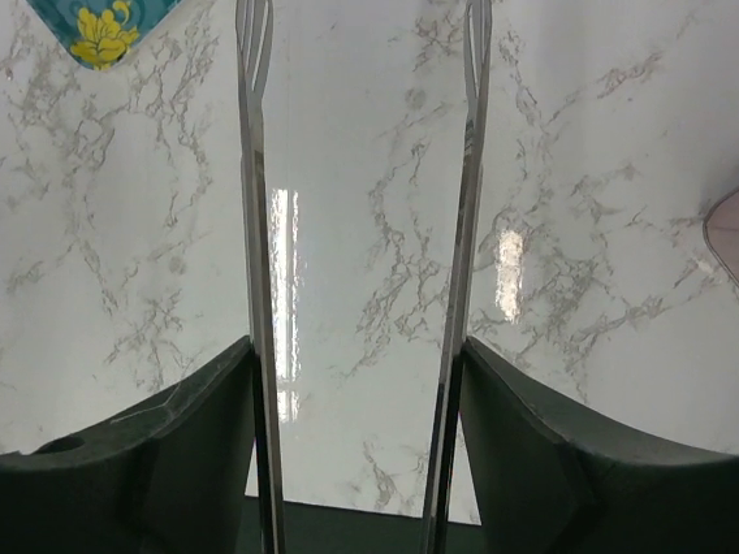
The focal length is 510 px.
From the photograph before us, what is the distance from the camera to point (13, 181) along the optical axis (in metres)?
0.36

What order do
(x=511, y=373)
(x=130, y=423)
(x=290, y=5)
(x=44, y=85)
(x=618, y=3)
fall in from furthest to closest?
(x=44, y=85)
(x=290, y=5)
(x=618, y=3)
(x=511, y=373)
(x=130, y=423)

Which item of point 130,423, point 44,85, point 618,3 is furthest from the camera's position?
point 44,85

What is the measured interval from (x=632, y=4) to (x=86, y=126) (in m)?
0.35

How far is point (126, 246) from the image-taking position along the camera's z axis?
1.158 ft

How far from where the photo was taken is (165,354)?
1.187 ft

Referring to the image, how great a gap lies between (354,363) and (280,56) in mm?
204

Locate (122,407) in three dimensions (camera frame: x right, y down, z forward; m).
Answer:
(-0.183, 0.097, 0.374)

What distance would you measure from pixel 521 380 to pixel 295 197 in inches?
9.76

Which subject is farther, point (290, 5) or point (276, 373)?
point (276, 373)

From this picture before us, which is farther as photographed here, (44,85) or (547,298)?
(44,85)

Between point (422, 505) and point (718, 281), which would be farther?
point (422, 505)

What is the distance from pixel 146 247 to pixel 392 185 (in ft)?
0.58

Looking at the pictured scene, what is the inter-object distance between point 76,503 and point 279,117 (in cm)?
30.0

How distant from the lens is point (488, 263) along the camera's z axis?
1.051ft

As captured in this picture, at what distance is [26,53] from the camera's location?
341mm

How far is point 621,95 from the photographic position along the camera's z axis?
295mm

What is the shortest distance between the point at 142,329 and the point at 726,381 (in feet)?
1.27

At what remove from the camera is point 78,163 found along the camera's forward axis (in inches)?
13.71

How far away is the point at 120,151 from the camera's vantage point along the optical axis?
0.34 metres

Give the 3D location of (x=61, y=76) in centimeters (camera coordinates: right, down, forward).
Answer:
(-20.9, -13.7, 34.0)

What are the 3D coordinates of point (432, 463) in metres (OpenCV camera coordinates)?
(0.043, 0.127, 0.345)

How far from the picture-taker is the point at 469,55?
30.3 centimetres
